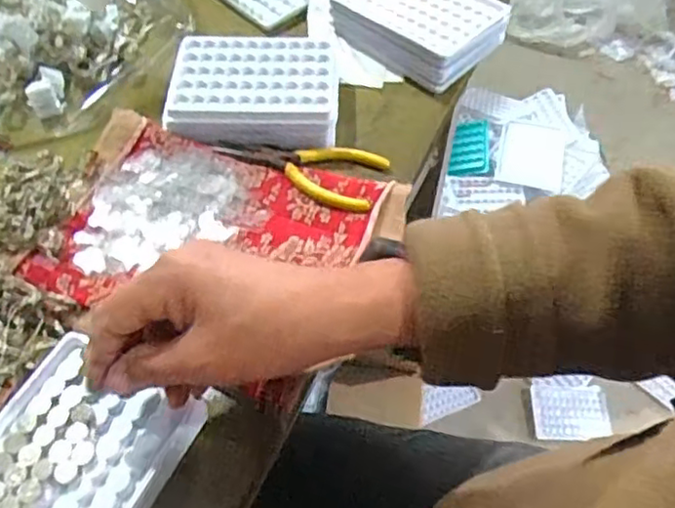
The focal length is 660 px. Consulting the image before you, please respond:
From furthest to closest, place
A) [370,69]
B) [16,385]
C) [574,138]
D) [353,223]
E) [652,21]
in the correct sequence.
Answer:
[652,21]
[574,138]
[370,69]
[353,223]
[16,385]

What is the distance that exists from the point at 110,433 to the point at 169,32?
1.216 ft

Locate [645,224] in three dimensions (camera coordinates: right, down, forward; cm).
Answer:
(14.0, -1.4, 30.0)

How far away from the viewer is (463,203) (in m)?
0.944

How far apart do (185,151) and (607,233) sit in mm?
300

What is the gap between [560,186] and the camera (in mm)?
964

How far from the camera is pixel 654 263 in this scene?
0.293 metres

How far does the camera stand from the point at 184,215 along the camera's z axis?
448 mm

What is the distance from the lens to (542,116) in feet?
3.382

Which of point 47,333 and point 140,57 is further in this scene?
point 140,57

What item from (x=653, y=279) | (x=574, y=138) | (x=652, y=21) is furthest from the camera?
(x=652, y=21)

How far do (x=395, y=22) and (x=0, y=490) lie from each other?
1.416 ft

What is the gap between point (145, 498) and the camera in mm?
338

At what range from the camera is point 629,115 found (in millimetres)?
1602

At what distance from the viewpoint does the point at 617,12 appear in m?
1.687

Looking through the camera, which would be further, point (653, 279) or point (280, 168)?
point (280, 168)

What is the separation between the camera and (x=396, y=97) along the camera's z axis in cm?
53.7

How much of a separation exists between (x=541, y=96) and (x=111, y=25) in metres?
0.734

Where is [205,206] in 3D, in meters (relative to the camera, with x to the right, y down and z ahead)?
(-0.091, -0.032, 0.452)

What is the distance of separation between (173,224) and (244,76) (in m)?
0.136

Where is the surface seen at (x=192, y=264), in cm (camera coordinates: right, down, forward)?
(-6.7, 0.5, 30.4)

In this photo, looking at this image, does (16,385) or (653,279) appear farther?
(16,385)

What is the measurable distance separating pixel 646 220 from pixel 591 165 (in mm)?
725
